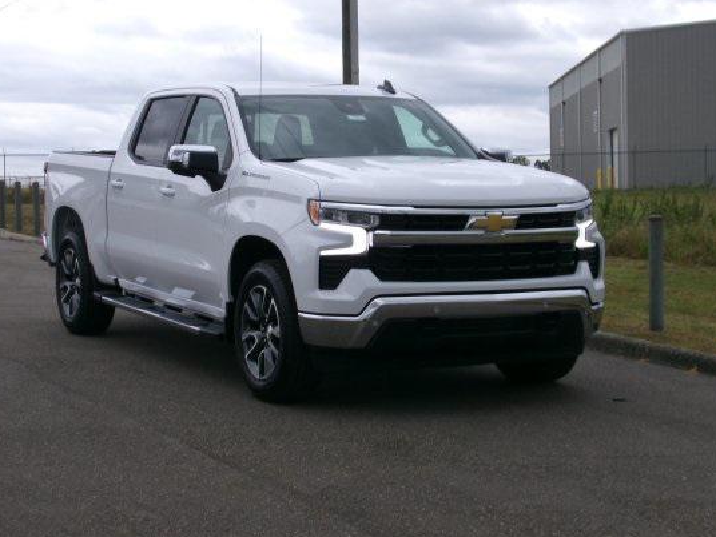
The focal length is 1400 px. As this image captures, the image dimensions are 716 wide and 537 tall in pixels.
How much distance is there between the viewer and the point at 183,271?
30.2 ft

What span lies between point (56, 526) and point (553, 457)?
2465mm

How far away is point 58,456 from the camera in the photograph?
6.70m

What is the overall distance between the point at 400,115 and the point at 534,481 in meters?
3.94

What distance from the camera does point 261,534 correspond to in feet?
17.4

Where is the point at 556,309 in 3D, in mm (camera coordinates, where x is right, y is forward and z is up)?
(1108, 7814, -227)

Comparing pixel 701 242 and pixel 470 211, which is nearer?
pixel 470 211

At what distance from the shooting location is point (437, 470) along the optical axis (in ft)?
21.0

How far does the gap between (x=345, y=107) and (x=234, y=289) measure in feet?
5.22

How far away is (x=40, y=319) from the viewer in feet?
40.4

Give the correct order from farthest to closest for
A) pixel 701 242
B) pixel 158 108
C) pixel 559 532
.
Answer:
pixel 701 242, pixel 158 108, pixel 559 532

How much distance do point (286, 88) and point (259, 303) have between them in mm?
1929

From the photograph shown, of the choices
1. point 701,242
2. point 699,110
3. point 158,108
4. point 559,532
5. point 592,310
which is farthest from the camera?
point 699,110

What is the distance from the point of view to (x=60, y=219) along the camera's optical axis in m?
11.7

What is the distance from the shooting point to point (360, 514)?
18.4 feet

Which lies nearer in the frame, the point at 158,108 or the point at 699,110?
the point at 158,108

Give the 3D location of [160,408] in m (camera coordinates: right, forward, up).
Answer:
(-1.13, 8.02, -0.80)

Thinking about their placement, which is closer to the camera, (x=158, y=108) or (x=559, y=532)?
(x=559, y=532)

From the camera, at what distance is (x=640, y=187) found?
164 feet

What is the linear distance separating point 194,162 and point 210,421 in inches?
67.5

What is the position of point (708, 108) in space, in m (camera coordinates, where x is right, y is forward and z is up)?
(12.80, 51.01, 5.83)

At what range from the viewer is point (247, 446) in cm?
695

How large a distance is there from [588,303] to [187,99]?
340cm
